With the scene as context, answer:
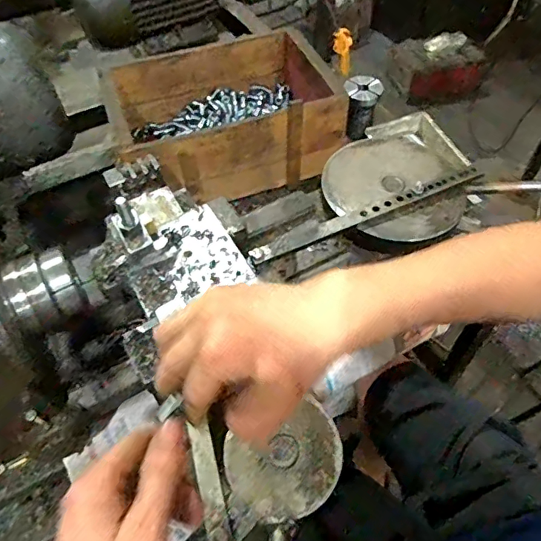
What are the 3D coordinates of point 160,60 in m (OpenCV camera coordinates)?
(-0.190, -0.363, 0.815)

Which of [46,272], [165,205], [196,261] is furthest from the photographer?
[165,205]

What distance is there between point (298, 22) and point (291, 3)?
0.100 m

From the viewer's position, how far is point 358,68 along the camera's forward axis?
81.74 inches

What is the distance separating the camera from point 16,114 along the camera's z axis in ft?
2.028

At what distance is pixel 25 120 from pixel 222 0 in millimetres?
550

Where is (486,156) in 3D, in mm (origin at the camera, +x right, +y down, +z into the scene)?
(845, -447, 1833)

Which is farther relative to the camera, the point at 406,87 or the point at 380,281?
the point at 406,87

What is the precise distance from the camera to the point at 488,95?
212.1 cm

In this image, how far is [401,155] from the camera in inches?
26.10

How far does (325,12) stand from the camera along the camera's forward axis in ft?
8.105

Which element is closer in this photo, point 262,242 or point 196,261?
point 196,261

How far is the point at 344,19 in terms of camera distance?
2.423m

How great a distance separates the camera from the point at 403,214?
59.2cm

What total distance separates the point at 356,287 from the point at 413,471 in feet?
1.299

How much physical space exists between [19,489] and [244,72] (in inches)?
28.26

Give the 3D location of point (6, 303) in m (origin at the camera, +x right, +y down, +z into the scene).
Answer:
(-0.229, 0.028, 0.425)

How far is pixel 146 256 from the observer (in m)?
0.488

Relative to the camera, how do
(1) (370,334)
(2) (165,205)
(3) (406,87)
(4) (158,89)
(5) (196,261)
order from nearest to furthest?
1. (1) (370,334)
2. (5) (196,261)
3. (2) (165,205)
4. (4) (158,89)
5. (3) (406,87)

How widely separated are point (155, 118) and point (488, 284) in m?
0.731

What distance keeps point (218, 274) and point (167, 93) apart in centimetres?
51.0

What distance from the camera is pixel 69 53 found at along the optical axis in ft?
3.798
